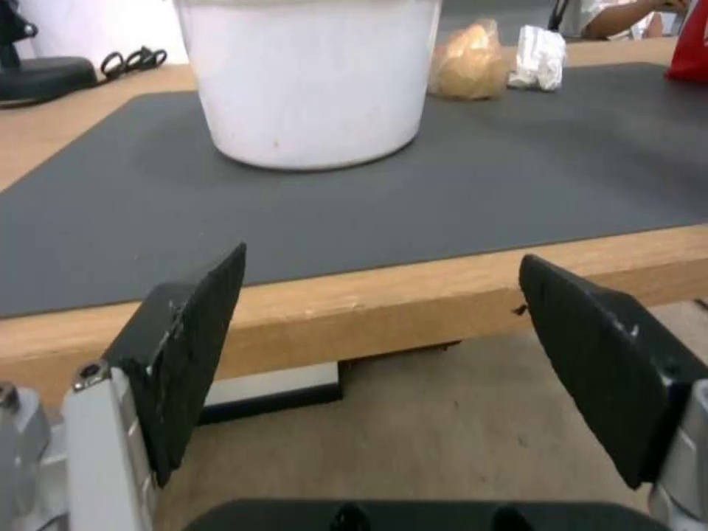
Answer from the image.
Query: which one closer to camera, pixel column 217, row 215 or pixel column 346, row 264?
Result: pixel column 346, row 264
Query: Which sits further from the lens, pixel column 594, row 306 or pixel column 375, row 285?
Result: pixel column 375, row 285
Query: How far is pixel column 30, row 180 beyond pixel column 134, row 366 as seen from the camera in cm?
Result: 18.3 cm
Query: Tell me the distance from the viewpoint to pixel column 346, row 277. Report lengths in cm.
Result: 17.6 cm
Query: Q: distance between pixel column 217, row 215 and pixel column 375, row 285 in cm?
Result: 10.7 cm
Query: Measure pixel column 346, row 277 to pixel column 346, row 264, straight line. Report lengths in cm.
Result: 0.7 cm
